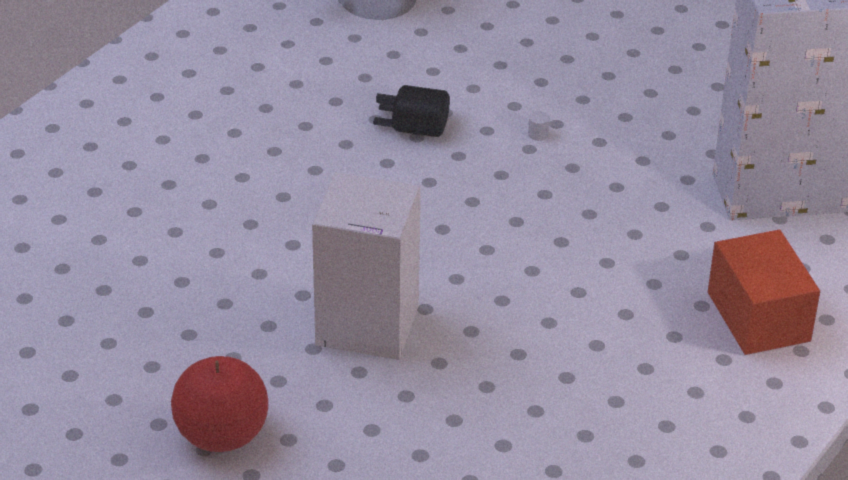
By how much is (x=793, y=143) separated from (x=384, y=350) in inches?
15.12

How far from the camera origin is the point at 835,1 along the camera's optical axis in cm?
166.5

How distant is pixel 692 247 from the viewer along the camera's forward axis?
5.782ft

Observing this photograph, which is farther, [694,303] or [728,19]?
[728,19]

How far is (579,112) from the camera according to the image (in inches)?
74.81

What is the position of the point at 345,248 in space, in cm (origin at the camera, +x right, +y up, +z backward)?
(-5.9, -0.6, -159.2)

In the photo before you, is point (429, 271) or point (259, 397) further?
point (429, 271)

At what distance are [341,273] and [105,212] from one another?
0.903 ft

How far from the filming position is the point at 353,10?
6.588ft

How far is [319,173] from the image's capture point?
6.001 feet

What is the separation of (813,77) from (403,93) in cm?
36.8

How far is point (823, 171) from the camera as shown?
69.51 inches

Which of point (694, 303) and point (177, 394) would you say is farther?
point (694, 303)

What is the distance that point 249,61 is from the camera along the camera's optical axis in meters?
1.952

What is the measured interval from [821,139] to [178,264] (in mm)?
538

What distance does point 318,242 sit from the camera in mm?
1594

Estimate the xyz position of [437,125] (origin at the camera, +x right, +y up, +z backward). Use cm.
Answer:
(1.2, 10.0, -184.9)
